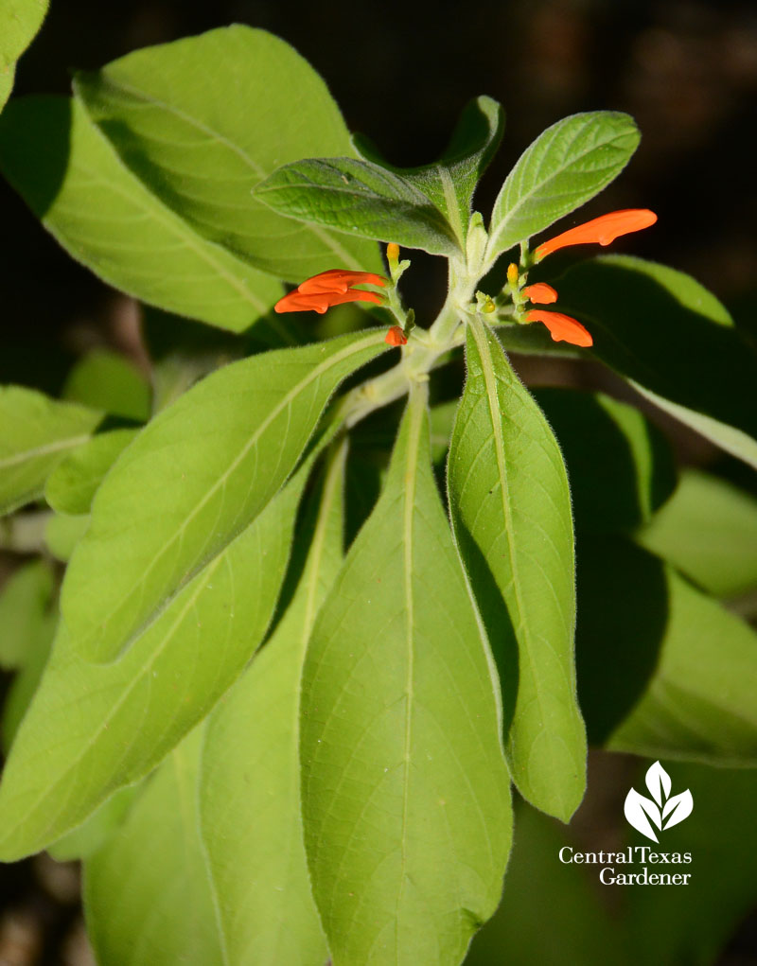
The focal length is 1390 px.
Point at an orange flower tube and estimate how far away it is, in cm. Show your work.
Location: (600, 230)
Endpoints: (534, 251), (654, 213)
Span in the image = √((654 − 534)² + (251 − 213)²) = 126 px
Real span ≈ 2.7 cm
Depth = focal length × real span / span in the image = 1390 × 2.7 / 126 = 29.8 cm
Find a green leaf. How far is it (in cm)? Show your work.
Location: (520, 570)
Endpoints: (478, 324), (563, 818)
Span in the image = √((563 − 478)² + (818 − 324)²) = 501 px
Real span ≈ 11.3 cm
Depth = focal length × real span / span in the image = 1390 × 11.3 / 501 = 31.4 cm
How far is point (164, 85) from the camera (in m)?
0.373
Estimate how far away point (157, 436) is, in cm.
31.8
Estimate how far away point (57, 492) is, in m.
0.377
